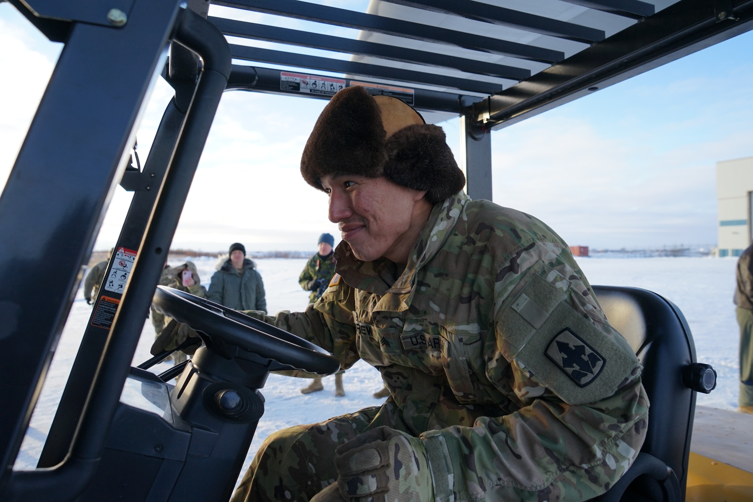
[request] Tell which is farther away: the spot at pixel [2, 302] or the camouflage glove @ [174, 338].
[reply] That would be the camouflage glove @ [174, 338].
[request] Estimate the camera's range to the spot at pixel [410, 221]. Roughly is fine.
[reply] That's 1.4m.
[request] From this vantage point, how far off is the brown fur ushanka hat? Roughly is fine.
[reply] Close to 1.4m.
[request] camera to the spot at pixel [497, 0] distance pls
Roughly is fine.
[reply] 1.4m from the camera.
[request] the depth at the spot at pixel [663, 368]? Roughly is fine.
[reply] I'd say 1.3m.
[request] What's the 3D distance the camouflage glove @ [174, 338] to the brown fur ushanka hat @ [380, 145]? Roughly is fine.
[reply] 0.6m
